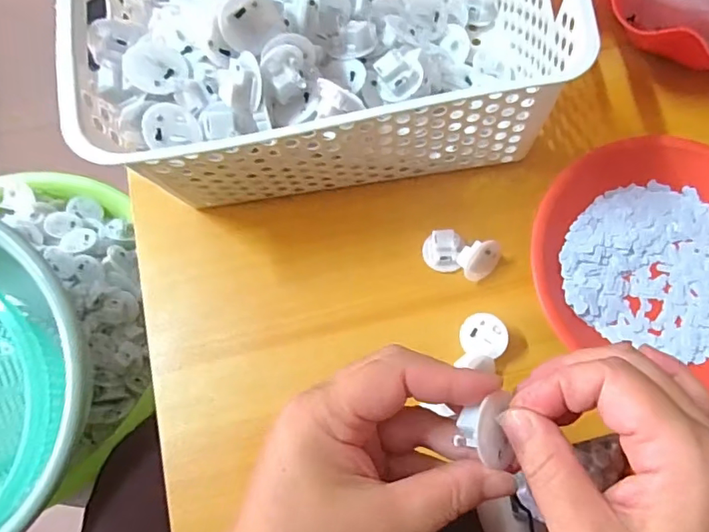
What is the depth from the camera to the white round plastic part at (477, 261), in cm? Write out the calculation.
Edges: (457, 259), (500, 259)
Actual span across the view: about 3.1 cm
Span in pixels = 500 - 457 = 43 px
Focal length: about 530 px
Depth = focal length * actual span / span in pixels = 530 * 3.1 / 43 = 38.2 cm
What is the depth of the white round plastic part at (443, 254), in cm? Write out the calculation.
Edges: (443, 229), (443, 273)
Actual span across the view: about 3.3 cm
Span in pixels = 273 - 229 = 44 px
Depth = focal length * actual span / span in pixels = 530 * 3.3 / 44 = 39.8 cm
